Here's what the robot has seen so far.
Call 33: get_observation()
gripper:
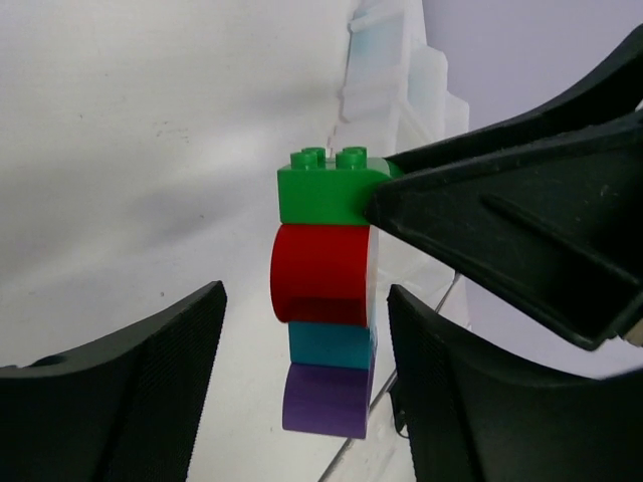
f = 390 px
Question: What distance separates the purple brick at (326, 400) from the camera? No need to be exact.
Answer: The distance between the lens and the purple brick at (326, 400) is 14 centimetres.

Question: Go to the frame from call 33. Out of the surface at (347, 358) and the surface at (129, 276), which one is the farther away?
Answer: Of the surface at (347, 358) and the surface at (129, 276), the one sitting further away is the surface at (129, 276).

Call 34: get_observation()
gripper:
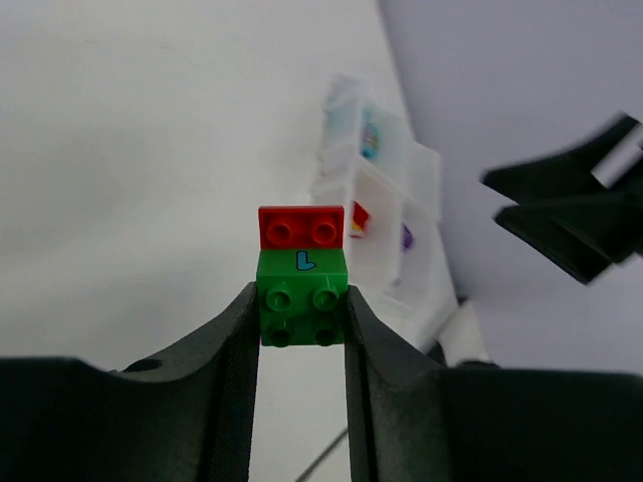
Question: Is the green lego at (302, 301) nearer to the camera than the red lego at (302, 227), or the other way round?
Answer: When the red lego at (302, 227) and the green lego at (302, 301) are compared by distance to the camera, the closer is the green lego.

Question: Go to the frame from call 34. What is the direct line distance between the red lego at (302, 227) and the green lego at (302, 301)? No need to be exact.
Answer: Measured in 3D, the distance from the red lego at (302, 227) to the green lego at (302, 301) is 4 centimetres.

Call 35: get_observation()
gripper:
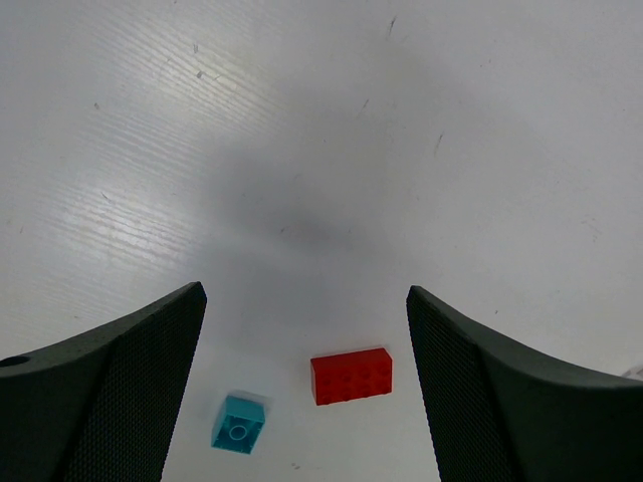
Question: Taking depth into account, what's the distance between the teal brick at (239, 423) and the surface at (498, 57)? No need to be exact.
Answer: Straight-line distance, the teal brick at (239, 423) to the surface at (498, 57): 33 centimetres.

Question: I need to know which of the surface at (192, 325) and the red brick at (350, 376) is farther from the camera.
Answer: Of the surface at (192, 325) and the red brick at (350, 376), the more remote from the camera is the red brick at (350, 376).

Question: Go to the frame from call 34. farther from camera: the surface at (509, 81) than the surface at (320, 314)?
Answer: yes

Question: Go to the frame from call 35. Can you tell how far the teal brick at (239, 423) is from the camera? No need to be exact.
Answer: Looking through the camera, the teal brick at (239, 423) is about 30 centimetres away.

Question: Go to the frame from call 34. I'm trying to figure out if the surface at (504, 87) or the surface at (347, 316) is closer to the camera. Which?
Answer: The surface at (504, 87) and the surface at (347, 316) differ in depth, and the closer of them is the surface at (347, 316).

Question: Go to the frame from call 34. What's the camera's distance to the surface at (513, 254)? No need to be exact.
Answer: Relative to the camera, the surface at (513, 254) sits at a depth of 83 centimetres.

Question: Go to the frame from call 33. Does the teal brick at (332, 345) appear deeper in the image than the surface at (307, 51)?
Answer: no

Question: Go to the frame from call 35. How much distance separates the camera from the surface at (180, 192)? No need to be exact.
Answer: The surface at (180, 192) lies at roughly 26 centimetres from the camera.

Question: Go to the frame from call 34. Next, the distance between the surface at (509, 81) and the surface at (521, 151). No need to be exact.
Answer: The actual distance between the surface at (509, 81) and the surface at (521, 151) is close to 13 centimetres.

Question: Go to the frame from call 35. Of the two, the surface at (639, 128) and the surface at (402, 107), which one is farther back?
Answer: Given the surface at (639, 128) and the surface at (402, 107), the farther one from the lens is the surface at (639, 128).

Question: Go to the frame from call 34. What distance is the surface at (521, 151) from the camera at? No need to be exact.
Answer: The camera sees the surface at (521, 151) at a depth of 75 centimetres.

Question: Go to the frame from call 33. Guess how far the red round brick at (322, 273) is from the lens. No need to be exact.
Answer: The red round brick at (322, 273) appears at a camera distance of 13 centimetres.

